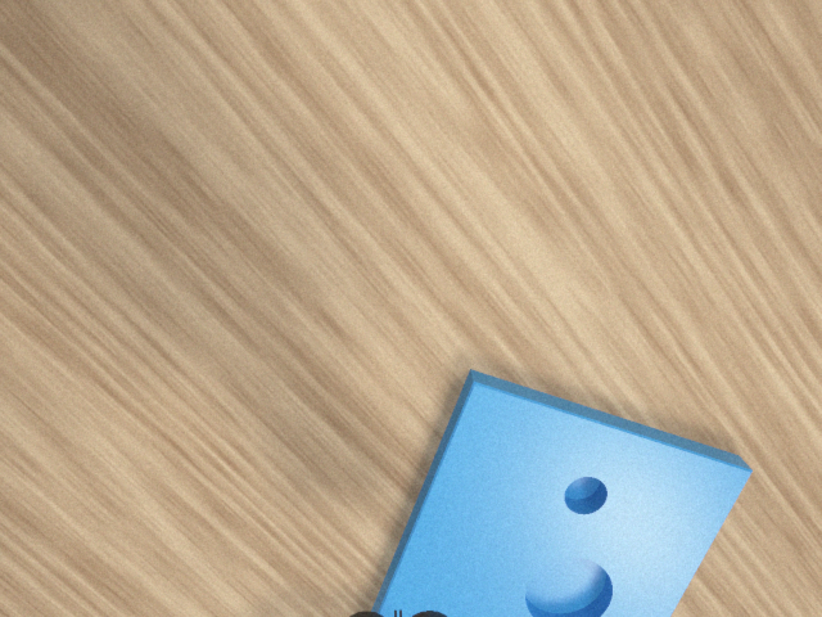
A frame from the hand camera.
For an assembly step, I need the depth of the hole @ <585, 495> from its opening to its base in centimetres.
Around 0.7 centimetres.

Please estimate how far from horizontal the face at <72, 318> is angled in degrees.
Around 0°.

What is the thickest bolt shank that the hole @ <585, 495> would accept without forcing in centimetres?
Around 1.2 centimetres.

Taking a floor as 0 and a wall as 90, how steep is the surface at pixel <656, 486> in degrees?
Around 0°.

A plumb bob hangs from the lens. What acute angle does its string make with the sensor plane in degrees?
Around 72°.

